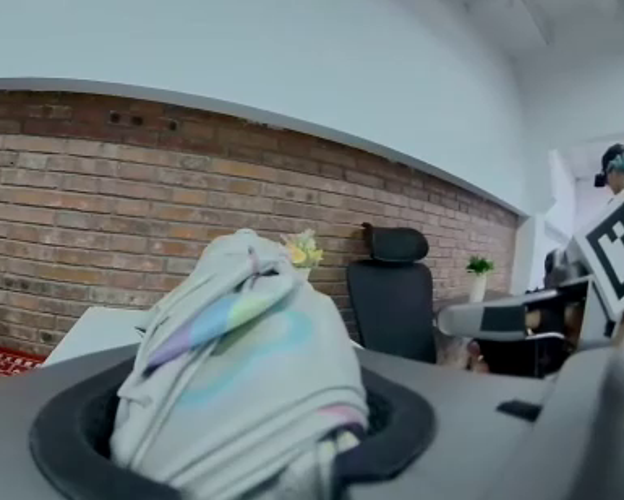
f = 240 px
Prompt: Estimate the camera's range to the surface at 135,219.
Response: 24.6 inches.

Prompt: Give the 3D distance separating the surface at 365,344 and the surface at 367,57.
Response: 44.5 inches.

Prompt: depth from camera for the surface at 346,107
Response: 33.3 inches.

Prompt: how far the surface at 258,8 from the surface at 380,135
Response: 26.2 inches.

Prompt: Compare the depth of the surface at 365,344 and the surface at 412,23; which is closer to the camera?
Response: The surface at 365,344.

